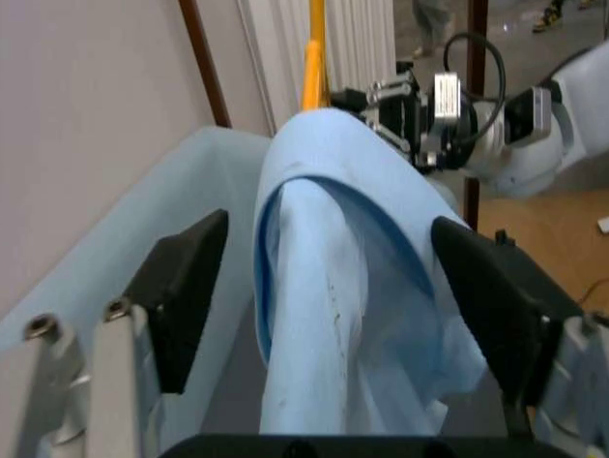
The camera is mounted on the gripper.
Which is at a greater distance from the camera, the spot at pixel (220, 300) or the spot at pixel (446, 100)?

spot at pixel (220, 300)

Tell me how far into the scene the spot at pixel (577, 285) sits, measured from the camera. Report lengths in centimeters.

110.7

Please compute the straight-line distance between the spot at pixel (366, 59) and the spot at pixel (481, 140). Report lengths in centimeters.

89.2

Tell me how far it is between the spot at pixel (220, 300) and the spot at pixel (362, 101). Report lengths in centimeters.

55.1

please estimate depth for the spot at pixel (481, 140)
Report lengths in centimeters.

37.5

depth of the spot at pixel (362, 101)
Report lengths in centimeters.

38.6

